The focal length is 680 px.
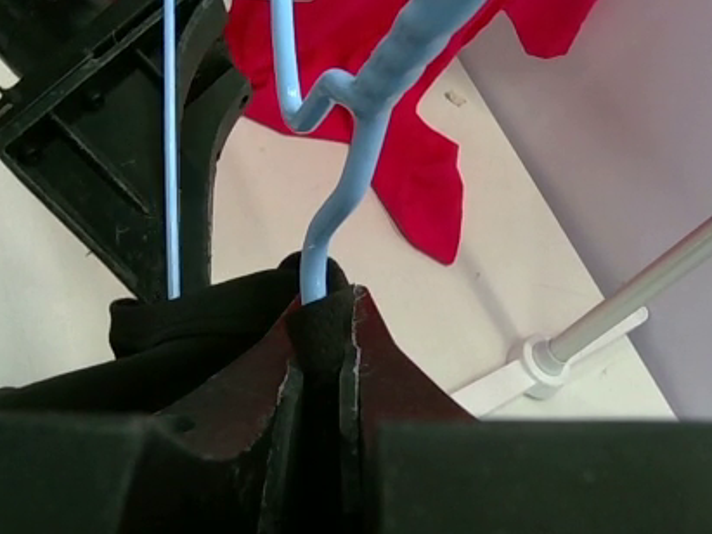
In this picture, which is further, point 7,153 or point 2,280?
point 2,280

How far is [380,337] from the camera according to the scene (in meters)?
0.110

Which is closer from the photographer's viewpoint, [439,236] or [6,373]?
[6,373]

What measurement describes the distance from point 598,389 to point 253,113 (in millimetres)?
458

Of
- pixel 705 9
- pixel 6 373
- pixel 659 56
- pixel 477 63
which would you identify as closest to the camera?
pixel 6 373

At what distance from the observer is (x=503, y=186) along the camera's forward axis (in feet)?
2.678

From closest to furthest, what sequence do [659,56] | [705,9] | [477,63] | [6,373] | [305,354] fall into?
[305,354] → [6,373] → [705,9] → [659,56] → [477,63]

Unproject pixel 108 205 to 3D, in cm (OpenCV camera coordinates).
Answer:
(-9.1, -2.3, 24.9)

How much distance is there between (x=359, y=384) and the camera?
90mm

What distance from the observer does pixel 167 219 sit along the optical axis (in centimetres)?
25.0

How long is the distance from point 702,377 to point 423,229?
1.118 feet

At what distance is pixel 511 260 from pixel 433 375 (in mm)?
193

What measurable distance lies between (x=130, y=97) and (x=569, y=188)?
0.667 metres

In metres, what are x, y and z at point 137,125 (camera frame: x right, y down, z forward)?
(-0.082, -0.053, 0.252)

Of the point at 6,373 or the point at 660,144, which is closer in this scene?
the point at 6,373

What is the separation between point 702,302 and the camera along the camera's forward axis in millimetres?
714

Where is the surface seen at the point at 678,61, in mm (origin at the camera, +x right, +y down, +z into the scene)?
(336, -214, 687)

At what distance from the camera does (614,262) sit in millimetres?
792

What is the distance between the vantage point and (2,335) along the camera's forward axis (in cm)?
48.2

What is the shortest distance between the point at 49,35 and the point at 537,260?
0.615 m

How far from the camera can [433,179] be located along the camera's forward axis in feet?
2.403

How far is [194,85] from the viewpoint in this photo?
30.7 cm

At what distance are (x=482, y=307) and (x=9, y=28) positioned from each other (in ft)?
1.727
